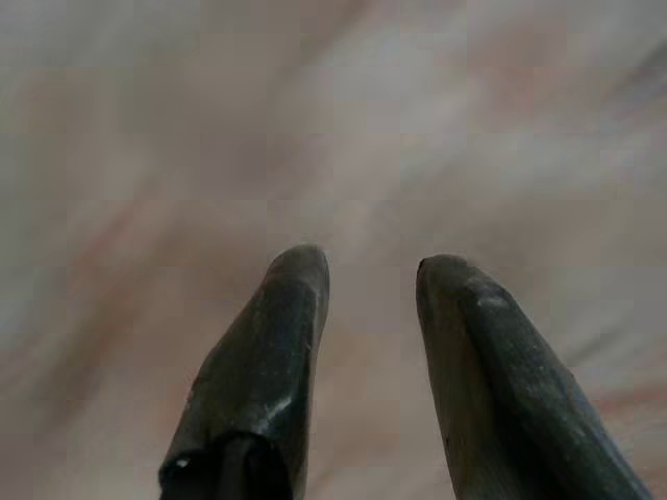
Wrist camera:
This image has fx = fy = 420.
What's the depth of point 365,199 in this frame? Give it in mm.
Its depth is about 148mm.

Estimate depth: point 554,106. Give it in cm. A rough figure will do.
It's 13cm away.

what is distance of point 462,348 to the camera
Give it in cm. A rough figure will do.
7cm, roughly.

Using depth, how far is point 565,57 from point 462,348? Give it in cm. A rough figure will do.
10cm or so.

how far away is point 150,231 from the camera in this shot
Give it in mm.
155mm or so.

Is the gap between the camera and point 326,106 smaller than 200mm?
Yes

